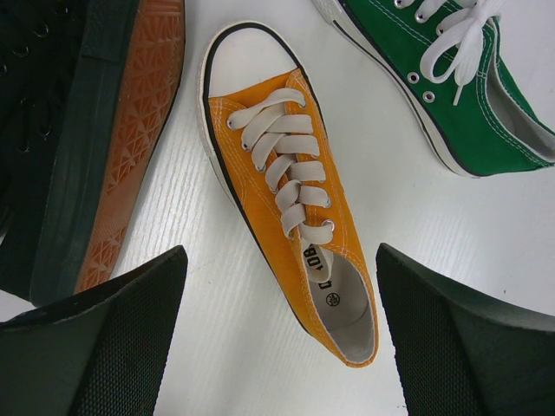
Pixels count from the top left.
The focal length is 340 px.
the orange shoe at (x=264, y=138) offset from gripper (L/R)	left by 0.4 in
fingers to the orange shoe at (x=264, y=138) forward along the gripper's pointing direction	3.7 in
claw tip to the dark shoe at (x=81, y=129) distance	4.7 in
